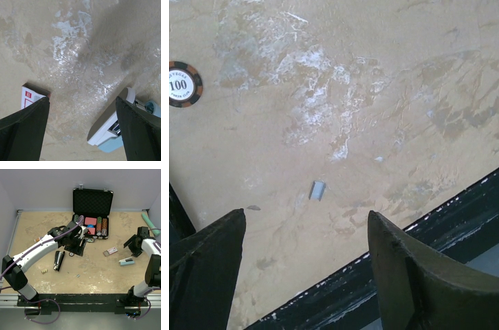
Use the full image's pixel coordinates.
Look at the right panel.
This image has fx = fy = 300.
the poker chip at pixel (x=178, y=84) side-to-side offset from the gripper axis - Left by 11.9 cm
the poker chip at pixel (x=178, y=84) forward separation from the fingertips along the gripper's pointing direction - 14.8 cm
